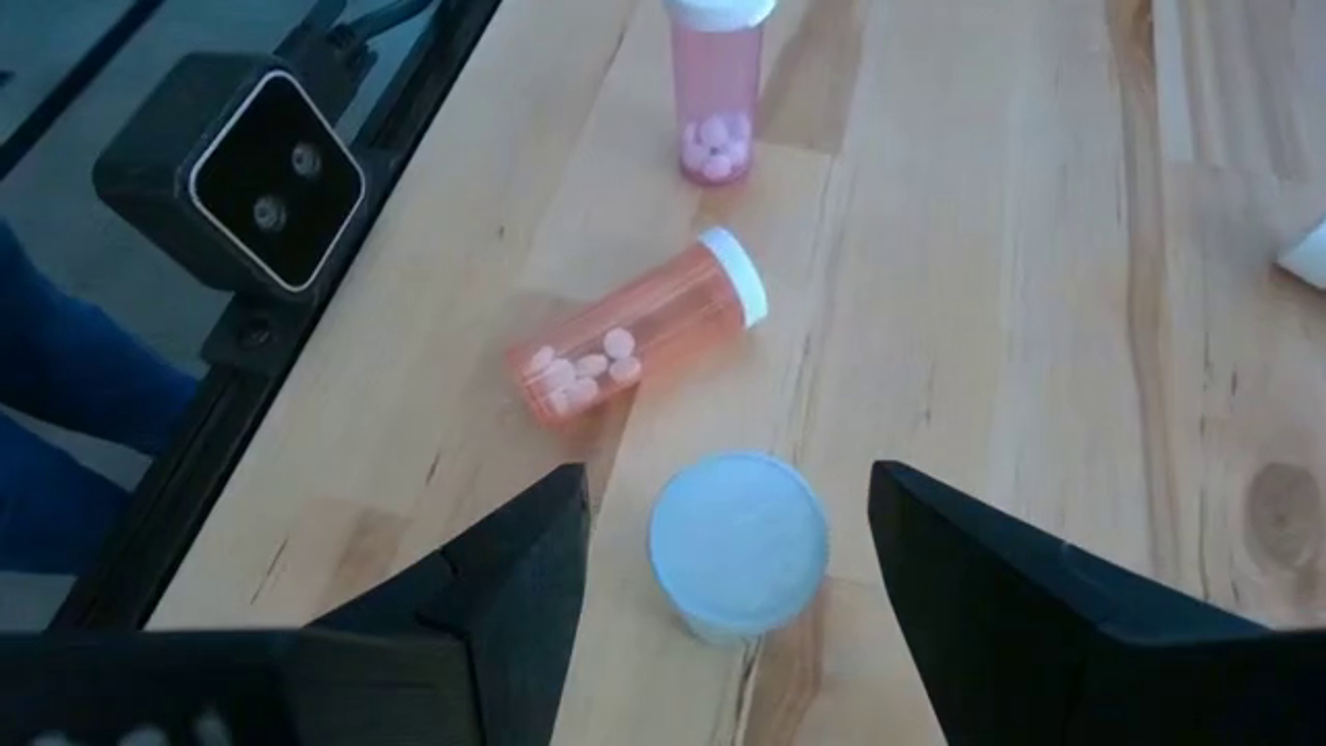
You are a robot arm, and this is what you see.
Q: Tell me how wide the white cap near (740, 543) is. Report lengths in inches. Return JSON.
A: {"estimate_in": 1.0}
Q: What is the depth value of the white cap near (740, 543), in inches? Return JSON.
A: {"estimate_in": 3.8}
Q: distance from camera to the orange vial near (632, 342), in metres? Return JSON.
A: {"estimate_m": 0.170}
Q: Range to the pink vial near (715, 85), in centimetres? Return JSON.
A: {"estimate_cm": 17.0}
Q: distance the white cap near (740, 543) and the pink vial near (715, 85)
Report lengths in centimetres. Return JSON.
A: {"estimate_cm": 12.3}
